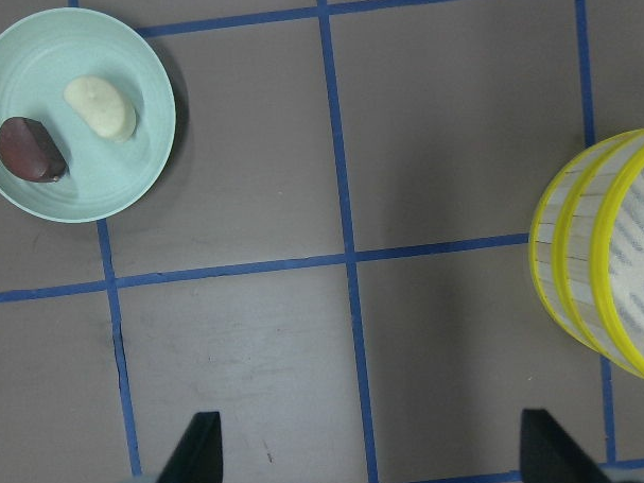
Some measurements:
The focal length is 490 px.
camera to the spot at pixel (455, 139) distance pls around 47.4 centimetres
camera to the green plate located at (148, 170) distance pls around 47.9 centimetres
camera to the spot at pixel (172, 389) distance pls around 49.9 centimetres
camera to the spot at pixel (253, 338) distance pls around 49.3 centimetres
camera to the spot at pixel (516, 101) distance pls around 47.0 centimetres
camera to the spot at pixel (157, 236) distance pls around 49.1 centimetres
